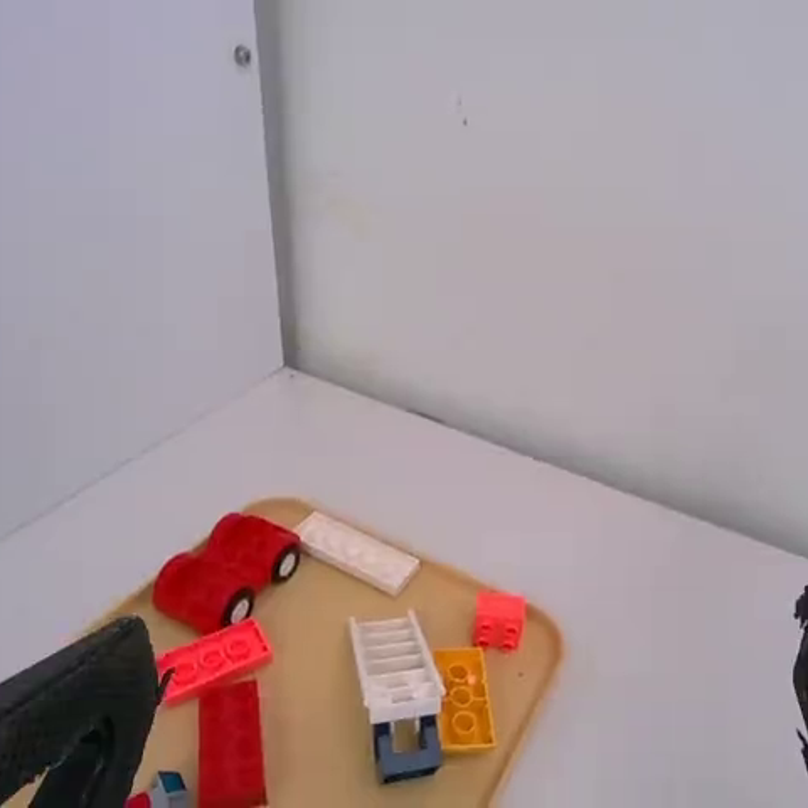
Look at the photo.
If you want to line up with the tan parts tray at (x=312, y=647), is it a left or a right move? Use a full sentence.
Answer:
To reach the tan parts tray at (x=312, y=647), the hand has to go left.
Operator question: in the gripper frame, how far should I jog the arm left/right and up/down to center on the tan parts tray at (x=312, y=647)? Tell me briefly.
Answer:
The gripper should go 105mm to the left and 252mm down.
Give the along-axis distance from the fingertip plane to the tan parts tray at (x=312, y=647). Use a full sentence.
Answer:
Ignoring sideways offset, the tan parts tray at (x=312, y=647) is ahead of the fingertips along the tool axis by 243mm.
